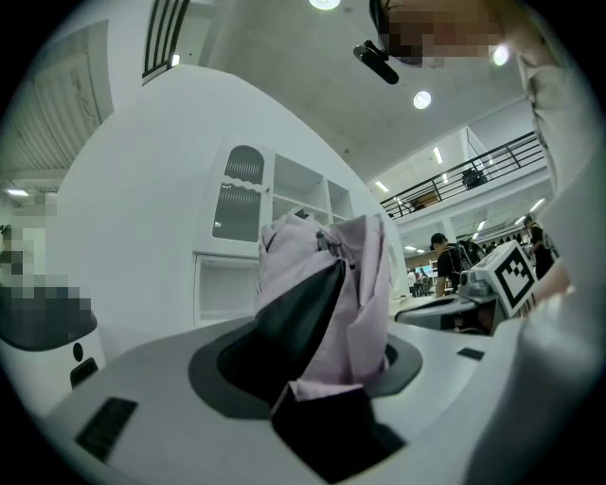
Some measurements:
farther from camera: the spot at pixel <217, 182> than the spot at pixel <405, 134>?

no

For this image, determine the depth of the spot at pixel <330, 118>. Give it in m.

2.9 metres

Estimate depth: the spot at pixel <362, 206>. Give it in m.

1.5 metres

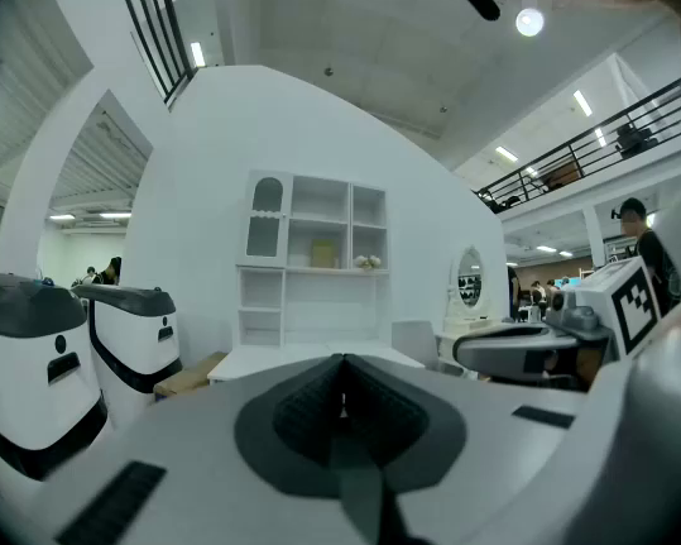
farther from camera: the spot at pixel <177, 248> than the spot at pixel <450, 326>?

no

For this image, determine the depth of the spot at pixel <480, 157>. Give it in m.

3.6 metres

Estimate depth: the spot at pixel <413, 171>. Give it in m.

1.5 metres

